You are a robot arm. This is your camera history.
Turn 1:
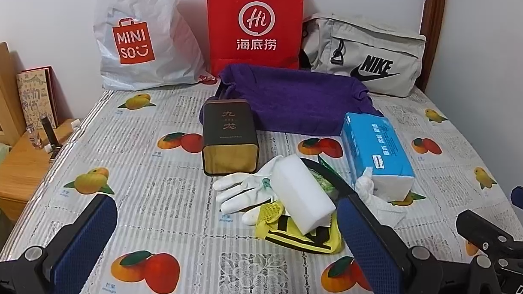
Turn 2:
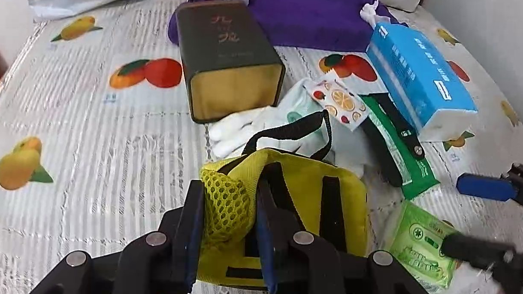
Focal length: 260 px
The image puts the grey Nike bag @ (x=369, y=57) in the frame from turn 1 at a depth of 575mm.
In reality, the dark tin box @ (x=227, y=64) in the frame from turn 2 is 78mm wide.
